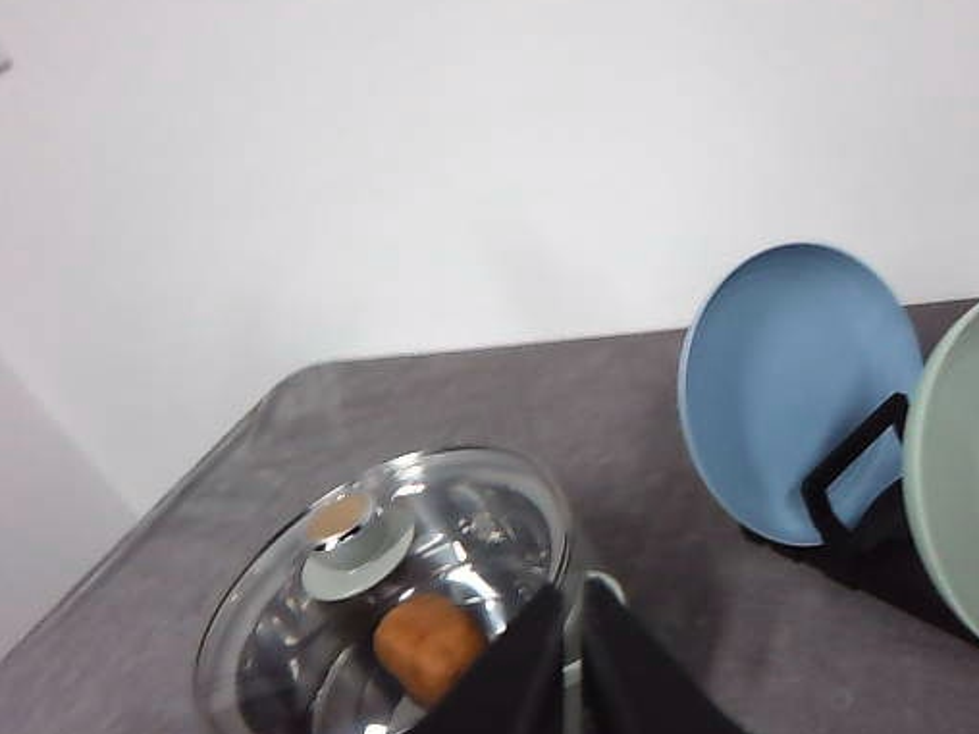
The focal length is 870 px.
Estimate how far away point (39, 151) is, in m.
1.14
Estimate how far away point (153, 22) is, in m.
0.94
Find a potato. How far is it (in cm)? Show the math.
Position in the image: (426, 640)
Edge pixels: (395, 674), (460, 609)
Span in the image = sqrt((460 - 395)^2 + (674 - 609)^2) = 92 px
Actual span ≈ 5.6 cm
Distance = focal length * actual span / span in the image = 870 * 5.6 / 92 = 53.0 cm
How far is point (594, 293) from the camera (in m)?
0.93
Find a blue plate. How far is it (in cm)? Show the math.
Position in the image: (804, 338)
Edge pixels: (717, 498), (859, 262)
Span in the image = sqrt((859 - 717)^2 + (498 - 262)^2) = 275 px
Actual span ≈ 18.9 cm
Distance = focal length * actual span / span in the image = 870 * 18.9 / 275 = 59.8 cm
